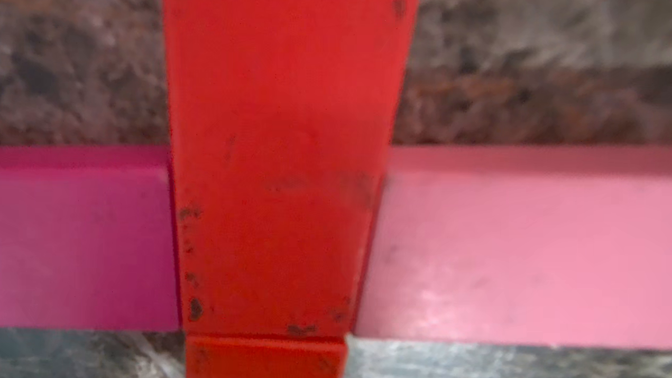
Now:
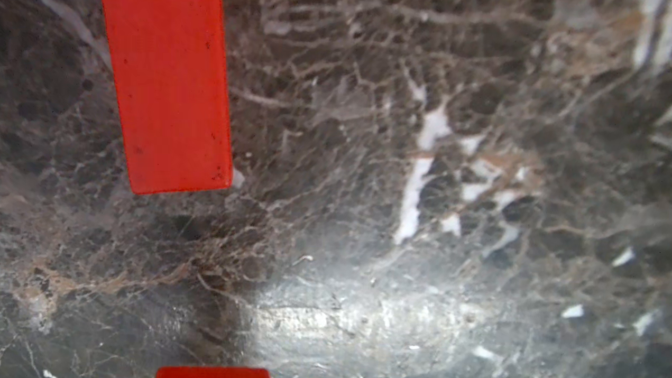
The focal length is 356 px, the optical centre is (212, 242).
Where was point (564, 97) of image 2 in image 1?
out of view
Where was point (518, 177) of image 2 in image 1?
out of view
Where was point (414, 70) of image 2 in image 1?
out of view
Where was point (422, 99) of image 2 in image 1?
out of view
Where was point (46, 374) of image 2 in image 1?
out of view
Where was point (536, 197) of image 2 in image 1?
out of view
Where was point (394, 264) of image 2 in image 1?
out of view
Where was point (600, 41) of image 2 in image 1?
out of view
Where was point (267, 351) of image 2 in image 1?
out of view
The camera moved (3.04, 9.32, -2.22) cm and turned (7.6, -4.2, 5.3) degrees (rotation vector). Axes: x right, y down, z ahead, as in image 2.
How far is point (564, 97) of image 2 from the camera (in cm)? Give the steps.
In image 1: out of view, so can't triangulate
Depth ≈ 9.8 cm
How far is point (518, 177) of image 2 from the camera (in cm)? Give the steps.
In image 1: out of view, so can't triangulate
Depth ≈ 10.6 cm
